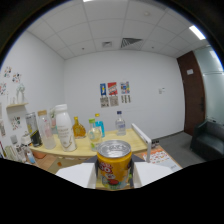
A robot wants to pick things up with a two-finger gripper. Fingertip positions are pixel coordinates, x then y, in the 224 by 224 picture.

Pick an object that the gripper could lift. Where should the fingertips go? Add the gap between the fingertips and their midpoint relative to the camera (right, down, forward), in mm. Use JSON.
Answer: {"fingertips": [[57, 169], [65, 166]], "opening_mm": 42, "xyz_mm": [-210, 232, 261]}

